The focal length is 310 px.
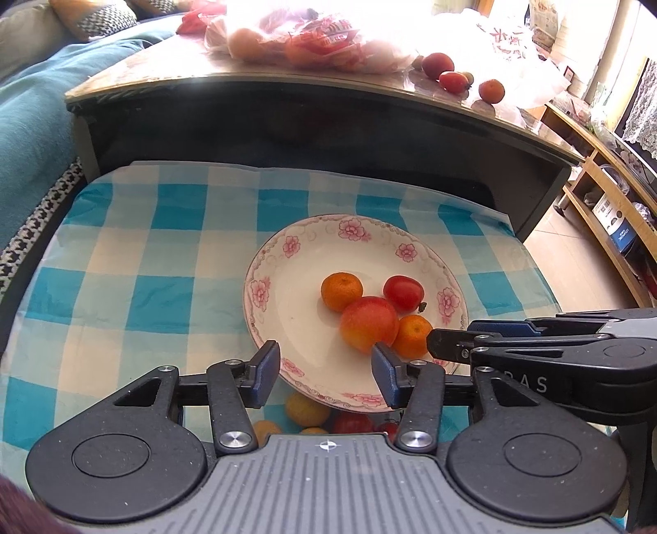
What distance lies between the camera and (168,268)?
25.2cm

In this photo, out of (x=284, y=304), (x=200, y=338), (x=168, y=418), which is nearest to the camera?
(x=168, y=418)

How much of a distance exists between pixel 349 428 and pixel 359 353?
6.6cm

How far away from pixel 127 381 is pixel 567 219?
157.9 cm

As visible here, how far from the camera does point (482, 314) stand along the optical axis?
28.5 centimetres

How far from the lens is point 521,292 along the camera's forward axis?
0.311m

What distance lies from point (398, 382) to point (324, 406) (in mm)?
105

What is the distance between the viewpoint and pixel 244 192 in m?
0.313

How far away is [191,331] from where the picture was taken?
22.4cm

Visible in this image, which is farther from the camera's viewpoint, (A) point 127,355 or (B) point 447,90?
(B) point 447,90

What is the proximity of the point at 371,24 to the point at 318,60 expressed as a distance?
8.8 cm

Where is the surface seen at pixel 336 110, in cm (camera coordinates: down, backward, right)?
(-16.2, -26.5, 0.8)

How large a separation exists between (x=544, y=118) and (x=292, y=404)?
5.630 feet

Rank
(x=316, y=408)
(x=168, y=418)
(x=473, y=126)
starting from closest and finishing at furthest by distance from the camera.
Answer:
(x=168, y=418), (x=316, y=408), (x=473, y=126)

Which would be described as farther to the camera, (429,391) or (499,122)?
(499,122)

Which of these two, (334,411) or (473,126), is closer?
(334,411)

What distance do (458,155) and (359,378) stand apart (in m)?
0.277

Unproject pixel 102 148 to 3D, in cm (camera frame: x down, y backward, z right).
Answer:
(-14.0, -24.1, -24.3)

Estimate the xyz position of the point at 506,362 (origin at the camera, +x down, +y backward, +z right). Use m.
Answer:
(0.035, -0.109, 0.075)

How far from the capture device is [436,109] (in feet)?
0.839

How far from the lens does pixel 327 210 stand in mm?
339

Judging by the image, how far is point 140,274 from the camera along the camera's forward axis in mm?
240

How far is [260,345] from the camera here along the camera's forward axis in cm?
19.6
